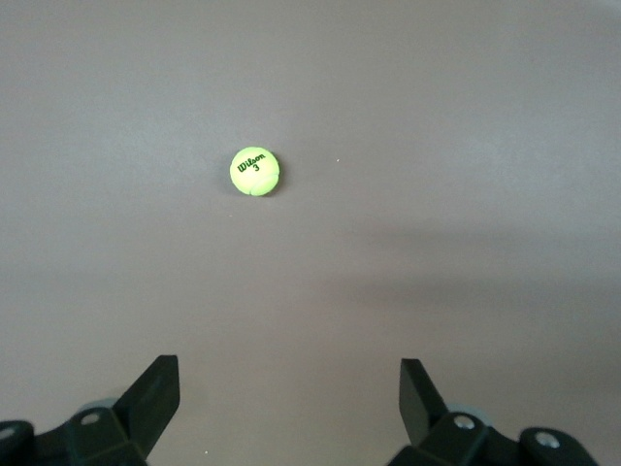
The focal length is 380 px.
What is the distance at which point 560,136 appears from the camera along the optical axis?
0.57m

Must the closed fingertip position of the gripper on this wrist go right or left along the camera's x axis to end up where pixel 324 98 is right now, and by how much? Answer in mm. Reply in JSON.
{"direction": "right", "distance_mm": 27}

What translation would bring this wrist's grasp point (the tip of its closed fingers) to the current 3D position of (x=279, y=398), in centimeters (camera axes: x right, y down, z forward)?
(-4.5, 20.5, 45.7)

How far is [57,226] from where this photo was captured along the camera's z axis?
0.58 m

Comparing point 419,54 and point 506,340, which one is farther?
point 506,340

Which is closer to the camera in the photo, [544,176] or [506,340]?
[544,176]

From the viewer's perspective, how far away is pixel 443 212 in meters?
0.58

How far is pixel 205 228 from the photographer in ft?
1.91

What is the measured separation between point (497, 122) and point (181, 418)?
0.69m

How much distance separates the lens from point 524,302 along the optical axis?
60.4cm

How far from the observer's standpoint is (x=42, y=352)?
60.7cm

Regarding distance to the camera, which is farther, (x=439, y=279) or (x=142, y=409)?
(x=439, y=279)

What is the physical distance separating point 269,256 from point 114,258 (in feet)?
0.80

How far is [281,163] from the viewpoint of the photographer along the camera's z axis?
0.57 metres

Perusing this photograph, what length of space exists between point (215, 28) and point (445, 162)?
15.44 inches

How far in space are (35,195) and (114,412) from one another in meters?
0.60

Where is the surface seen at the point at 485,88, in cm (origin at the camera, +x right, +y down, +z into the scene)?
(25.6, -22.1, 55.6)

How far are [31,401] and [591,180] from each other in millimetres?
969

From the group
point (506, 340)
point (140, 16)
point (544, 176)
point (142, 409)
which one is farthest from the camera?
point (506, 340)

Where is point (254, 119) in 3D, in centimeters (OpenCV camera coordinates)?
(-8.8, -17.4, 55.9)

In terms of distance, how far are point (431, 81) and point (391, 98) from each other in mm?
64

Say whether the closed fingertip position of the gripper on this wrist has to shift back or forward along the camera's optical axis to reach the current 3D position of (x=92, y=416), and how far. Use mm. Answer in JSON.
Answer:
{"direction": "back", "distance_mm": 59}

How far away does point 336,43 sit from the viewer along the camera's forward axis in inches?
21.46

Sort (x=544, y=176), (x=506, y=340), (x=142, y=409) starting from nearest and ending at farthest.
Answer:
(x=142, y=409), (x=544, y=176), (x=506, y=340)

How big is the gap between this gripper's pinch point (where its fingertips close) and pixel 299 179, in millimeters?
434

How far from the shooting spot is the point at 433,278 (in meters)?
0.60

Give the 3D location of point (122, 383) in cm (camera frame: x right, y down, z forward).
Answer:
(-31.5, 24.2, 61.6)
